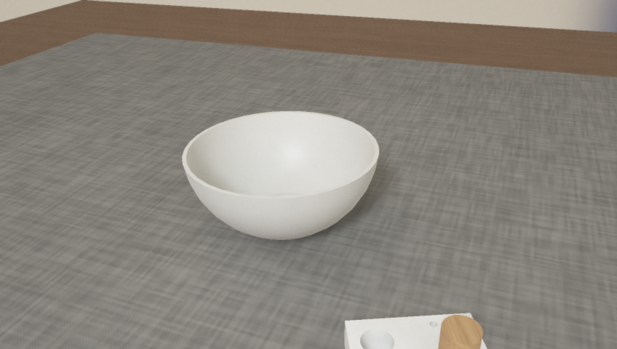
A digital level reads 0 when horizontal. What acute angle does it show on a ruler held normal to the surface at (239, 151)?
28°
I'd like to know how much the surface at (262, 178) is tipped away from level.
41°
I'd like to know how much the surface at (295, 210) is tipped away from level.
78°
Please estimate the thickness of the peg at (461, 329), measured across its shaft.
20 millimeters
